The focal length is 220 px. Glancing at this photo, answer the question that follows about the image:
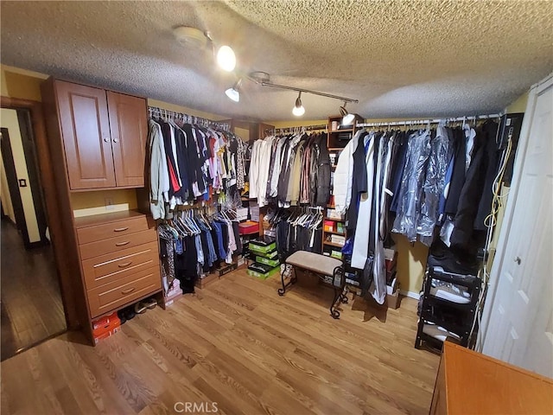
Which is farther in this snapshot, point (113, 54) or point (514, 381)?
point (113, 54)

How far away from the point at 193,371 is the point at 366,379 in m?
1.27

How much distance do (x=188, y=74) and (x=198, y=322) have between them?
2.12 m

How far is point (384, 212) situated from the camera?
222cm

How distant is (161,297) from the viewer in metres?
2.38

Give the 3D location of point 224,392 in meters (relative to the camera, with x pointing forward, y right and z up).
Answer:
(1.51, -0.35, -1.25)

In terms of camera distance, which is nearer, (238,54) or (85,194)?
(238,54)

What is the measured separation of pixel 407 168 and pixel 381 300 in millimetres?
1317

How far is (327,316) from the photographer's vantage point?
7.50 ft

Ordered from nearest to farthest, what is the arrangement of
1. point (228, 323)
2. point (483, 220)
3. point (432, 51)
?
point (432, 51) < point (483, 220) < point (228, 323)

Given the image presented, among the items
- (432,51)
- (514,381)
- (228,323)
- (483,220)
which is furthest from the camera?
(228,323)

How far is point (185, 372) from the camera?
1.65 metres

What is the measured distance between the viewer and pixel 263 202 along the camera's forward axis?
3.01m

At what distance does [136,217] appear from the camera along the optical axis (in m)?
2.04

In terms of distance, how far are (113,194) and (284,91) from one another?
6.21ft

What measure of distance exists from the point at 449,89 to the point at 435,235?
1248 mm

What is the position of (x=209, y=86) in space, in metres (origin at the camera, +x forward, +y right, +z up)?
(1.82, -0.54, 0.98)

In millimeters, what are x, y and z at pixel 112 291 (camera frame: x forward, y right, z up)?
(1952, -1426, -734)

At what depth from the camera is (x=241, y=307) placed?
2.39 meters

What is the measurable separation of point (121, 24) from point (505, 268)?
8.79 feet

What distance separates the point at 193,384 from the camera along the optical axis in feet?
5.11

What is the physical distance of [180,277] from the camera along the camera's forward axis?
2.64 m

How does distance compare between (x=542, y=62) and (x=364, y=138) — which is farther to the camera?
(x=364, y=138)
